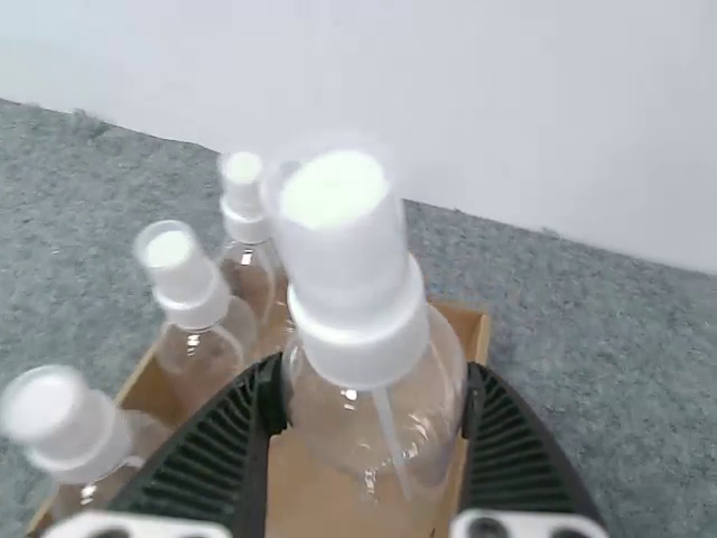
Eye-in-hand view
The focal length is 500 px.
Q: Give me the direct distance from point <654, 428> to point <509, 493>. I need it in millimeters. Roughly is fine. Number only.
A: 282
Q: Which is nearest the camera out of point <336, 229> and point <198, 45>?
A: point <336, 229>
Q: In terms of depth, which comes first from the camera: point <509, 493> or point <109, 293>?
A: point <509, 493>
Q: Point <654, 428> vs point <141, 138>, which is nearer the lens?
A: point <654, 428>
